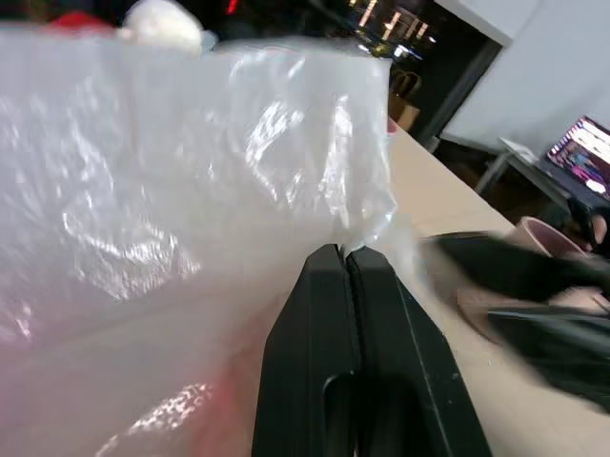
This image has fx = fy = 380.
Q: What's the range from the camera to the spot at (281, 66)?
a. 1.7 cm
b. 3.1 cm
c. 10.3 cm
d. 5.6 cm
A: c. 10.3 cm
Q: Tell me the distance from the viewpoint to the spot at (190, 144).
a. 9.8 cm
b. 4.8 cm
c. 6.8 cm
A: a. 9.8 cm
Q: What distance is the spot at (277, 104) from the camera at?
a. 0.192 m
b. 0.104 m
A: b. 0.104 m
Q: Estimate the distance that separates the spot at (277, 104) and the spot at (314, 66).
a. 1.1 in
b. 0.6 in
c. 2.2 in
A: b. 0.6 in
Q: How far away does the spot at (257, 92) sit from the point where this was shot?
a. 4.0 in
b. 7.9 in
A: a. 4.0 in
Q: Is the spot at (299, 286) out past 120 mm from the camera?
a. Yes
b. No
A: b. No
